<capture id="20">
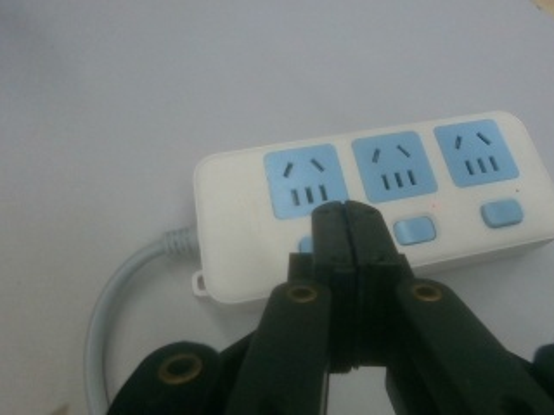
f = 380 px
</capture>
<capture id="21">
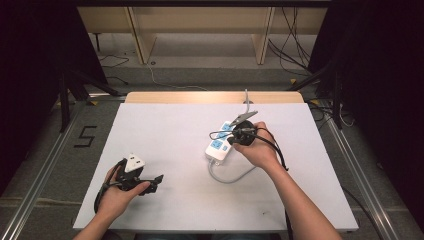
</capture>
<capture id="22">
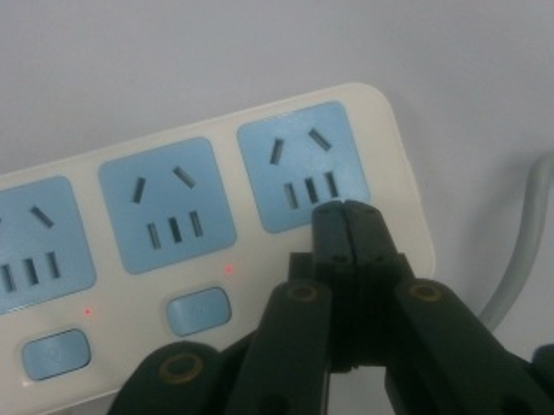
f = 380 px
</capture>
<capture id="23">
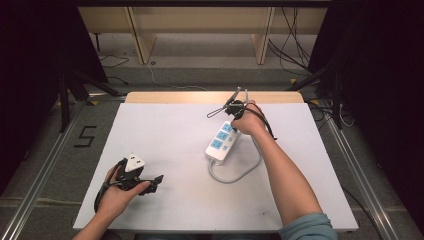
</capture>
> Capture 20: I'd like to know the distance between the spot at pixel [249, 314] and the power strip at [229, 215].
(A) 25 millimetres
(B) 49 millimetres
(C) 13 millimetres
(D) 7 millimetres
(B) 49 millimetres
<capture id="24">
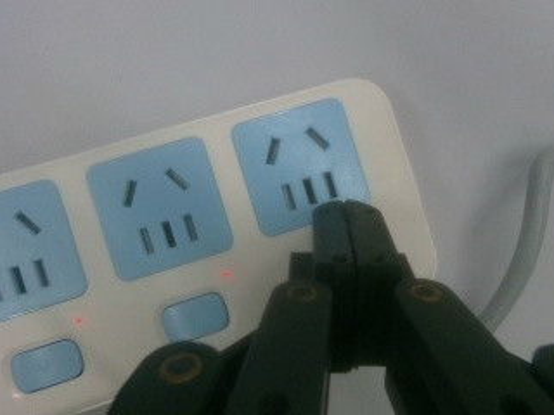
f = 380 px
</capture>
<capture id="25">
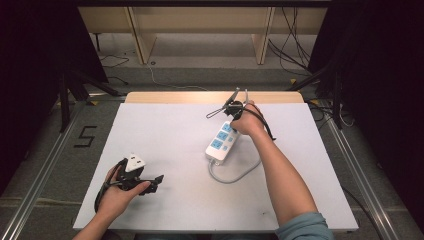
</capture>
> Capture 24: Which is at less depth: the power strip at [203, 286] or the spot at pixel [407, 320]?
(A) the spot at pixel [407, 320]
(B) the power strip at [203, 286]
(A) the spot at pixel [407, 320]
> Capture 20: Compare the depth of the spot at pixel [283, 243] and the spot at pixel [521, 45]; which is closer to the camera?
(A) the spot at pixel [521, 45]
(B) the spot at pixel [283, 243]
(B) the spot at pixel [283, 243]
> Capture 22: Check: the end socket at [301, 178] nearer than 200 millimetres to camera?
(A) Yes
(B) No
(A) Yes
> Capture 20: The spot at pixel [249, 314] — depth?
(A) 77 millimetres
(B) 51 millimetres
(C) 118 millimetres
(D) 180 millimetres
(D) 180 millimetres
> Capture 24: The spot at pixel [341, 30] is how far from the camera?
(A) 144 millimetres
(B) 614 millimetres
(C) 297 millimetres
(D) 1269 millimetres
(A) 144 millimetres
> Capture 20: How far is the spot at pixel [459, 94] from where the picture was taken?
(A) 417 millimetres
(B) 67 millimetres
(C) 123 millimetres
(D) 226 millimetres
(D) 226 millimetres
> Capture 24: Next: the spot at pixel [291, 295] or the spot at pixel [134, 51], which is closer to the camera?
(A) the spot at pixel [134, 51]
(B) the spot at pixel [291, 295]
(B) the spot at pixel [291, 295]
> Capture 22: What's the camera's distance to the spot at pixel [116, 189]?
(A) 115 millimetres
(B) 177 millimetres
(A) 115 millimetres
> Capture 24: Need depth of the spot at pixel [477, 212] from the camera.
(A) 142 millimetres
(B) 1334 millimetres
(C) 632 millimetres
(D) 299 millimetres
(A) 142 millimetres
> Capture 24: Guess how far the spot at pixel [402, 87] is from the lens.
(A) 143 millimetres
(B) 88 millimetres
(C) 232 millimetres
(A) 143 millimetres
